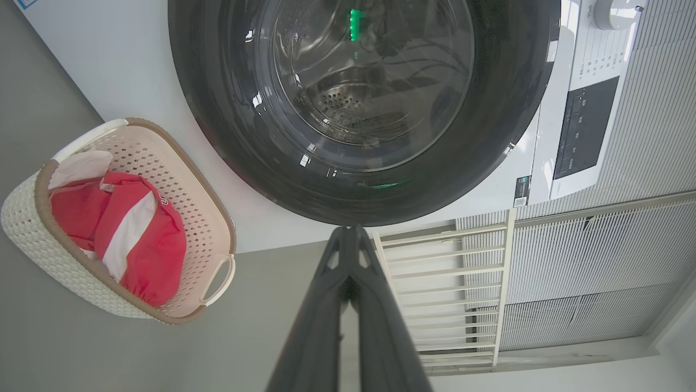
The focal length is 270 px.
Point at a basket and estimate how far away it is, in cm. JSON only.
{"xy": [150, 157], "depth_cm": 43.7}
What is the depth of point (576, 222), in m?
1.542
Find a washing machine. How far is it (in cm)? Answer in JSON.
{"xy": [395, 116], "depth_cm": 42.2}
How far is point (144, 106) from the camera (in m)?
0.421
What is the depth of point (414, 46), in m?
0.367
